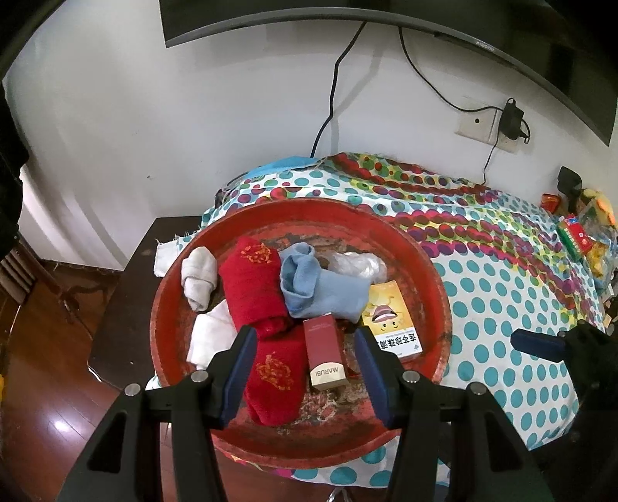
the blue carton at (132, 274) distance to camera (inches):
Not in view.
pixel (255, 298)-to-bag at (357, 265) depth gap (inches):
2
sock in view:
Yes.
